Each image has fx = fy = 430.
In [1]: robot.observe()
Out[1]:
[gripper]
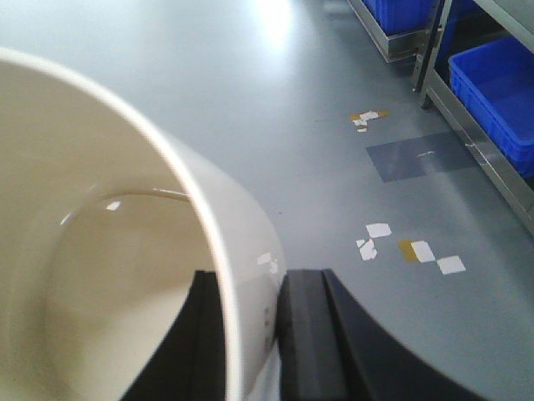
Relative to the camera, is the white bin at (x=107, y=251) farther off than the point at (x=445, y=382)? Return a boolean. true
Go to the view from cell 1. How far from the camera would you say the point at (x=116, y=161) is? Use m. about 0.17 meters
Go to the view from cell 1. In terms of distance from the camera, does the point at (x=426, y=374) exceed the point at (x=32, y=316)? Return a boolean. false
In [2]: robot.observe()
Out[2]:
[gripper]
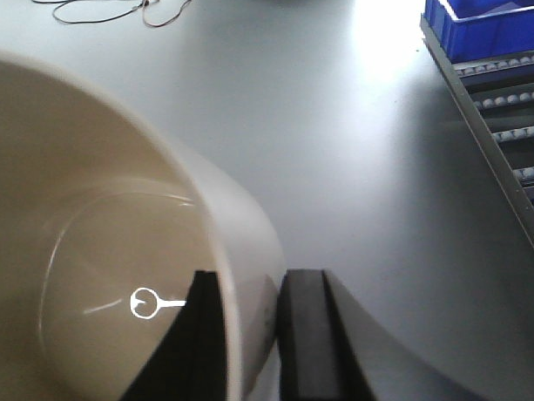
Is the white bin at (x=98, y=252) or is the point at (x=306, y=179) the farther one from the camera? the point at (x=306, y=179)
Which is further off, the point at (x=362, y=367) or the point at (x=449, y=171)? the point at (x=449, y=171)
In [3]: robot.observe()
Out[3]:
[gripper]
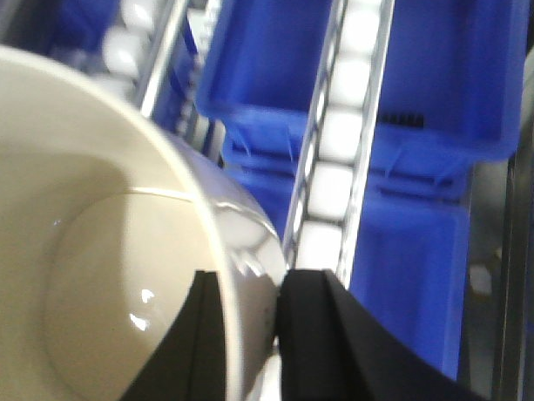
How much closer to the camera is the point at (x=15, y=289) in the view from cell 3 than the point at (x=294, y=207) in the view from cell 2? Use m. 1.19 meters
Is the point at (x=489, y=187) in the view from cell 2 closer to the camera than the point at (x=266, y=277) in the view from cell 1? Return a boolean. false
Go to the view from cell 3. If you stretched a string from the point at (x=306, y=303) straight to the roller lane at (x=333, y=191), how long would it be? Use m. about 0.15 meters
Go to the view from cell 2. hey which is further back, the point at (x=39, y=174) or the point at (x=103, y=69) the point at (x=103, y=69)
